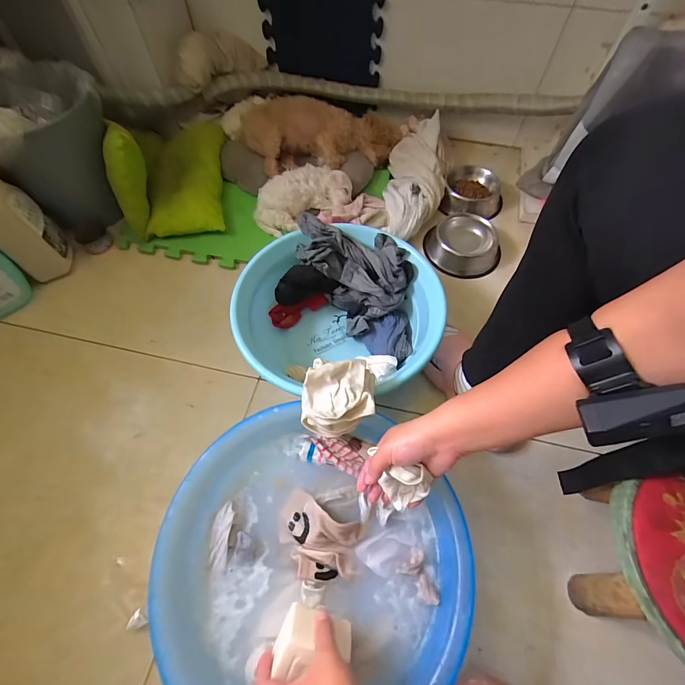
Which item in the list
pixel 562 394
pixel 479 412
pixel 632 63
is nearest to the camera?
pixel 562 394

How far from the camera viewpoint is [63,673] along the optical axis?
458 millimetres

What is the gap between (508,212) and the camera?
34.62 inches

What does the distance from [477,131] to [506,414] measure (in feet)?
3.162

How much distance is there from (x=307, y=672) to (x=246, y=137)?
103.7 centimetres

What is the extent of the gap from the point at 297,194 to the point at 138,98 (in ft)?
1.626

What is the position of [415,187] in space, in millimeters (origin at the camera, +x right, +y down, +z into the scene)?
(175, -370, 848)

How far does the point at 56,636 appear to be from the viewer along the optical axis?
477mm

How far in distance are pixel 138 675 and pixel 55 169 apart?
2.805ft

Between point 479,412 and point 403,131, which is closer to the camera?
point 479,412

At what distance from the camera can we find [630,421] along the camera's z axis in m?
0.256

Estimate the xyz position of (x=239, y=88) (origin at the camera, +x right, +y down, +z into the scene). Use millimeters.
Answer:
(-278, -685, 958)

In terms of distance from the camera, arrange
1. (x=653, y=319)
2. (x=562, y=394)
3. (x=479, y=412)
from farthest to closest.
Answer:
(x=479, y=412)
(x=562, y=394)
(x=653, y=319)

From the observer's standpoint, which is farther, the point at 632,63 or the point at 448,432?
the point at 632,63

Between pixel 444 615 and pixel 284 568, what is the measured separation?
195mm

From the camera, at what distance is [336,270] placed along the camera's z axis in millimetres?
666

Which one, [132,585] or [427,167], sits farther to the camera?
[427,167]

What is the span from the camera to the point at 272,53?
3.115 feet

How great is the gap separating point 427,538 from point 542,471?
0.724 ft

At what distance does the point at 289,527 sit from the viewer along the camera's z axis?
1.529 ft

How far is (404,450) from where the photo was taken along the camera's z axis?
1.208 ft

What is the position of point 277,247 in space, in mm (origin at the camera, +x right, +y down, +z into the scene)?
(-118, -172, 641)

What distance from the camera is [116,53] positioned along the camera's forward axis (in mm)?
841
